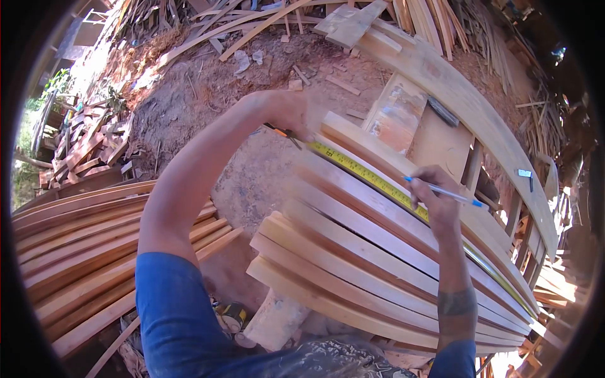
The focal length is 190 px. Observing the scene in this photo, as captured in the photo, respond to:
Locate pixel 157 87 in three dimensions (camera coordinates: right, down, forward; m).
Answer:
(-1.337, -0.956, 1.119)

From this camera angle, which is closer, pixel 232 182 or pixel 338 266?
pixel 338 266

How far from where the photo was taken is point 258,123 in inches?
10.02

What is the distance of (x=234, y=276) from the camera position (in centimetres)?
125.2

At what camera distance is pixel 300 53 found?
121.8 centimetres

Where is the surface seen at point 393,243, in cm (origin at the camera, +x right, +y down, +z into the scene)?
(17.7, 10.1, 36.5)

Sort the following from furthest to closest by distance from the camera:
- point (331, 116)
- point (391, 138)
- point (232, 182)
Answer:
1. point (232, 182)
2. point (391, 138)
3. point (331, 116)

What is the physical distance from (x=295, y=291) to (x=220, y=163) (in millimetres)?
285

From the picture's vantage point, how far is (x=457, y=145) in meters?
0.500

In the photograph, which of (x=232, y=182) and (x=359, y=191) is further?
(x=232, y=182)

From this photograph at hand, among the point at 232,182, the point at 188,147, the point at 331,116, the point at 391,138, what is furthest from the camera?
the point at 232,182

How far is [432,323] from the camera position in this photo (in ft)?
1.162

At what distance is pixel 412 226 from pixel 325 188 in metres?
0.202

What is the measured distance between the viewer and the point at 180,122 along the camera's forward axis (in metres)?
1.132

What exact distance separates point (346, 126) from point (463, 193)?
494 millimetres

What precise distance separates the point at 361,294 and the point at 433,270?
18.6 cm

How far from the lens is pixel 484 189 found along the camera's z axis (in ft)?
2.417

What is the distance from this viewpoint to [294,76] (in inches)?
49.64

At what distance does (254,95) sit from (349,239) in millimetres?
306

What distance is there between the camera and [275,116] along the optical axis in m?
0.273

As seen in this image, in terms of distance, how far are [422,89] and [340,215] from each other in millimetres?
494

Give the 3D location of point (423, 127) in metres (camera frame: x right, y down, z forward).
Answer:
(0.359, -0.209, 0.497)

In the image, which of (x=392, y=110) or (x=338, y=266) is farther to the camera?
(x=392, y=110)
